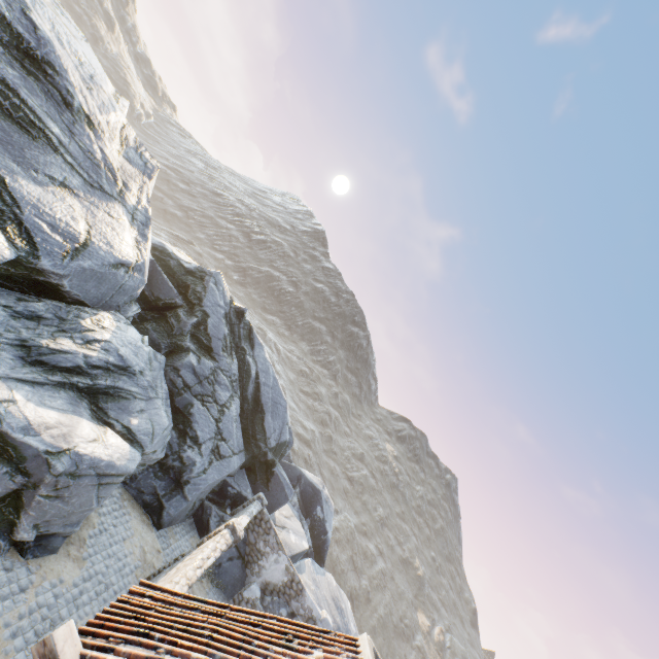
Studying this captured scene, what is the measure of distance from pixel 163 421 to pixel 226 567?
887 centimetres

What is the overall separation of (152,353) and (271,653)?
35.1 feet

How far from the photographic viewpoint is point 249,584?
15.7 metres

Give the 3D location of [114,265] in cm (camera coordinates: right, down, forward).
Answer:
(-717, -215, 1100)

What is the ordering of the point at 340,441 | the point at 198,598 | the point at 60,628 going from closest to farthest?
the point at 60,628 < the point at 198,598 < the point at 340,441

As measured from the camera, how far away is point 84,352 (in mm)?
9617

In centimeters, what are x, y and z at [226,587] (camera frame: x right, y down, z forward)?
(-479, 1193, 1524)

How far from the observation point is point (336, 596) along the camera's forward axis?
21.8 meters

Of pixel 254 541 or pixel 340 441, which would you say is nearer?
pixel 254 541

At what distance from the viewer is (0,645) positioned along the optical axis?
6.32 m

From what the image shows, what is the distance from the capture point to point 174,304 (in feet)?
55.9

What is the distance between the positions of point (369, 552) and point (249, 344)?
4674cm

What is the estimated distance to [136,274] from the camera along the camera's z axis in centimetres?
1242

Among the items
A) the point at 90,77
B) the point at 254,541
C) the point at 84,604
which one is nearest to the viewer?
the point at 84,604

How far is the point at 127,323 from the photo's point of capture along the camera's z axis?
12.4 meters

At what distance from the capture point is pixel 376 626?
133 feet

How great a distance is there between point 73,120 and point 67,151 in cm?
127

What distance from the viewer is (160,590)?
6070 mm

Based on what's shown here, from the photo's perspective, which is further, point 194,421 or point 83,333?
point 194,421

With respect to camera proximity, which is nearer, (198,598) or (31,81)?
(198,598)

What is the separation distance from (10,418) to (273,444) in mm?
14355

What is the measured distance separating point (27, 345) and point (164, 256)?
40.0 ft

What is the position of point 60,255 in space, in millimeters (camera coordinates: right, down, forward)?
(-7272, -1988, 8898)
